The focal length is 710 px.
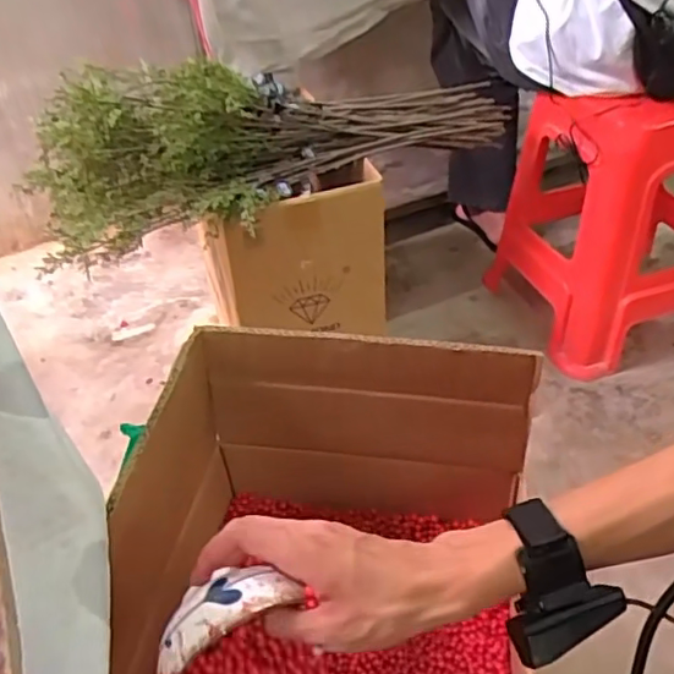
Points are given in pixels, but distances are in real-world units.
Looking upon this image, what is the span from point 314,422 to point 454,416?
0.448 ft

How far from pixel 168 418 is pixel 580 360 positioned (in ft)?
3.199

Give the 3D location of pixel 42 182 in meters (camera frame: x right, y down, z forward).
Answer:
(-0.430, -0.225, 1.054)

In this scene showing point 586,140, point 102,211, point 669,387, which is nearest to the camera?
point 102,211

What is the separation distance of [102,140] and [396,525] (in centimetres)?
64.9

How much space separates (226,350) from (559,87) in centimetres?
89.7

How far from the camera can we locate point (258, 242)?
105.7 cm

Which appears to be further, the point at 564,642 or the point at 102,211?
the point at 102,211

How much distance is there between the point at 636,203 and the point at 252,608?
1049 millimetres

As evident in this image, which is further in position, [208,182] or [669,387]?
[669,387]

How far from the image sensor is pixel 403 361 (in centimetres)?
61.6

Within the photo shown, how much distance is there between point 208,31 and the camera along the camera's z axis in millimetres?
1272

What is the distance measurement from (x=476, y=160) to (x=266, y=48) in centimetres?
55.8

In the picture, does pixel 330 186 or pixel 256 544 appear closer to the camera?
pixel 256 544

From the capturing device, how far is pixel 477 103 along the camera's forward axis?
1.305 meters

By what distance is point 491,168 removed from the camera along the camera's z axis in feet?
5.512

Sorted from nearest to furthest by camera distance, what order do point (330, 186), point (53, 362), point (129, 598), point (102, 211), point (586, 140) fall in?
point (129, 598) < point (102, 211) < point (330, 186) < point (586, 140) < point (53, 362)

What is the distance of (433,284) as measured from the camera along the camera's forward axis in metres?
1.722

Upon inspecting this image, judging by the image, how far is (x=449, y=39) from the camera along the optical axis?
5.430ft

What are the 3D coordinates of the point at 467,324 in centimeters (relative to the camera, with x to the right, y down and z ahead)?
(28.3, -2.6, 153.5)

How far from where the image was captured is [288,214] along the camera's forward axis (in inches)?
41.22

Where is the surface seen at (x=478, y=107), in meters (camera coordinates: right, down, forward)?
(0.261, -0.422, 1.303)

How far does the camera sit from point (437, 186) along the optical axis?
6.066 feet
